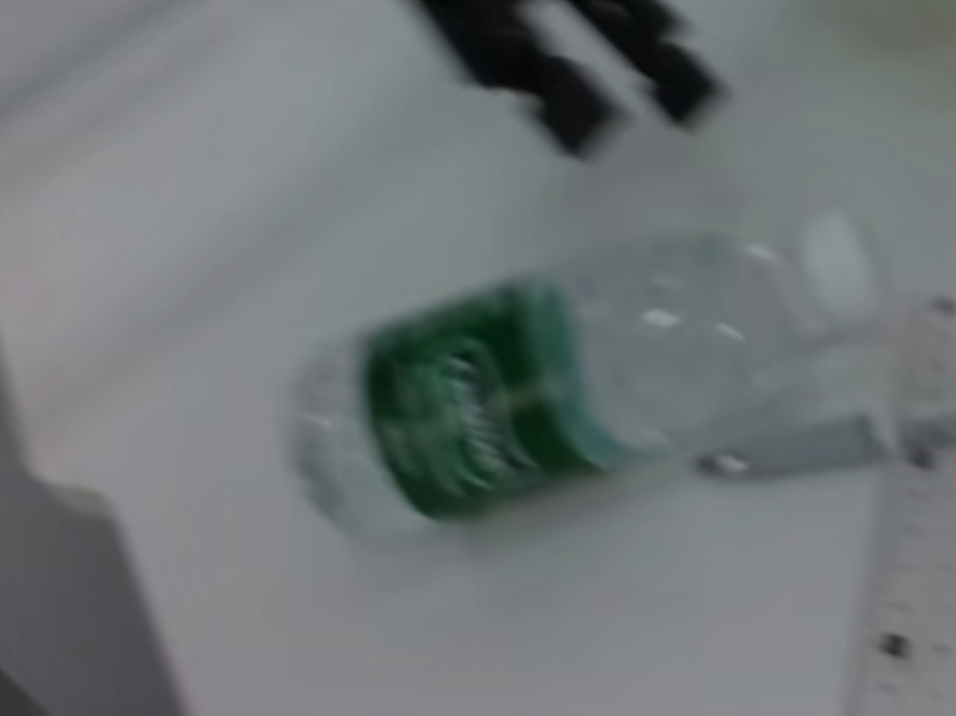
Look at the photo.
Input: what is distance of the bottle to the camera
Round it. Say it as you would aloud.
Output: fifteen inches
Input: What length does the bottle have? Round it. Say it as you would aloud.
Output: seven inches
Input: Exceeds 1 inch in width: the bottle? (Y/N)
Output: Y
